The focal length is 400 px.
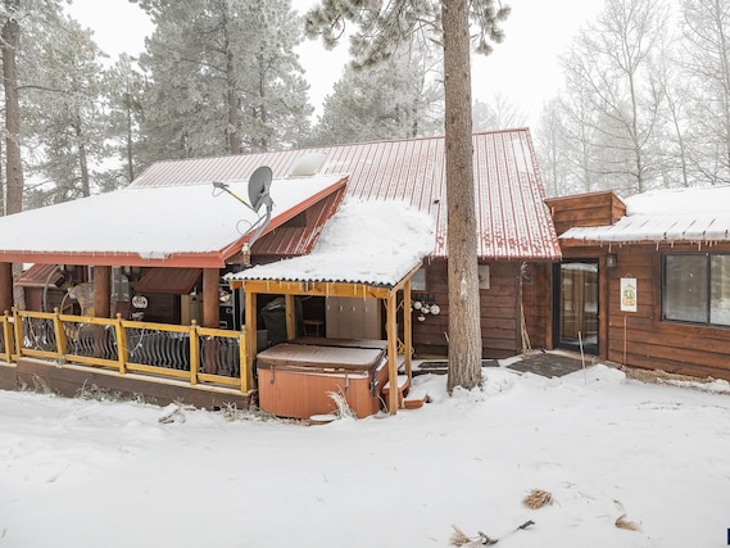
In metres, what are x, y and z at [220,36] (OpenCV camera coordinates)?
(-5.97, -9.78, 16.72)

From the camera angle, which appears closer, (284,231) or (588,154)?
(284,231)

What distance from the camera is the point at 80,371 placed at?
744 cm

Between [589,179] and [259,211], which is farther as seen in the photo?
[589,179]

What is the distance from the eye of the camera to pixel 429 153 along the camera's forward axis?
36.8 feet

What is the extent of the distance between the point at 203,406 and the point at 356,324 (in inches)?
134

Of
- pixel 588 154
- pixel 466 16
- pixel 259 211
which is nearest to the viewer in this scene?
pixel 466 16

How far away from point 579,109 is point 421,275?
16429 millimetres

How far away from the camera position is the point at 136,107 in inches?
764

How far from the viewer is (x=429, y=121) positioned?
19392mm

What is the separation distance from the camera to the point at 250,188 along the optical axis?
7011 mm

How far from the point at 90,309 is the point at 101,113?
628 inches

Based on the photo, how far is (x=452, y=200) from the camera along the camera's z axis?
609 cm

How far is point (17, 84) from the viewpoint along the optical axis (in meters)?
12.1

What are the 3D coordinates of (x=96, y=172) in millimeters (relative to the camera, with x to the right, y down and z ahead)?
(-14411, -5453, 21961)

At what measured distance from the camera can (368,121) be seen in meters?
18.4

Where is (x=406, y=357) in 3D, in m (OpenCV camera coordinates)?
(0.74, 1.50, 7.22)

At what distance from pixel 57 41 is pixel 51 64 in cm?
105

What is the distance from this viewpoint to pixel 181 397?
670 cm

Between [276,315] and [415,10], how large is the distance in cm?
614

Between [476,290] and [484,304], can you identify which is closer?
[476,290]

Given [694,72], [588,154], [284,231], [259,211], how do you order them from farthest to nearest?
[588,154] → [694,72] → [284,231] → [259,211]

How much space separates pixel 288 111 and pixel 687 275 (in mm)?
16248
